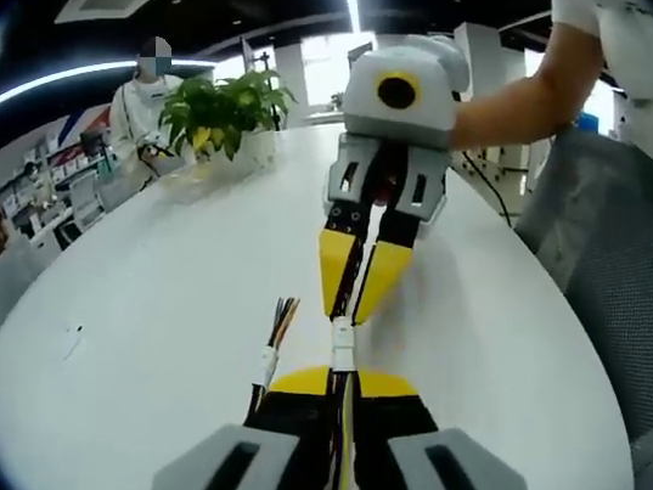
> Find the distance between the spot at pixel (455, 192) and the camera.
15.8 inches or so.
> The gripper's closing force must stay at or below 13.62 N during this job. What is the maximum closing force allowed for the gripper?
13.62 N
> How far away does the spot at pixel (189, 382) sit from the point where this was shot?
About 6.5 inches.
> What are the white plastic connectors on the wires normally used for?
Joining wires together
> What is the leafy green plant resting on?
The table
> The white table at (142, 311) from the small white connector at (342, 342), distance?
roughly 10.3 inches
> whether the white table at (142, 311) is farther from the viewer than the small white connector at (342, 342)
Yep
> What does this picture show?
Two grippers meet at a white cable connector over a white table in an office, with people nearby.
